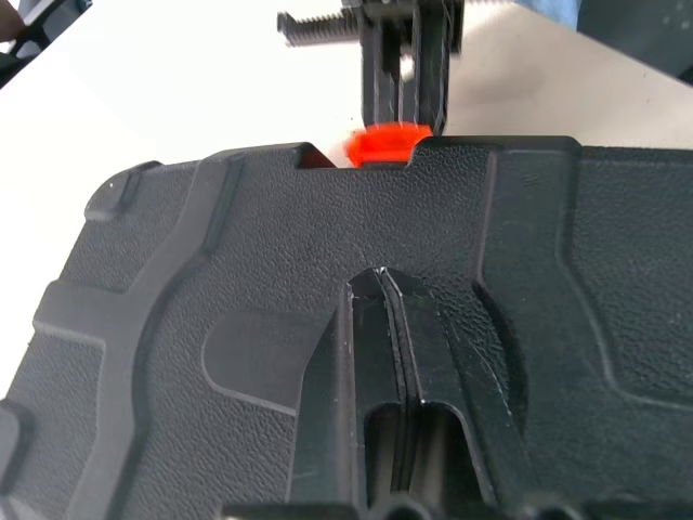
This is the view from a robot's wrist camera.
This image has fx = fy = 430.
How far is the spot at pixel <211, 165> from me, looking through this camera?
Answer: Around 15.8cm
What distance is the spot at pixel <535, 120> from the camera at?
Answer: Around 16.6cm
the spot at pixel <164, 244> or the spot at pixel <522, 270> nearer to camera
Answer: The spot at pixel <522, 270>
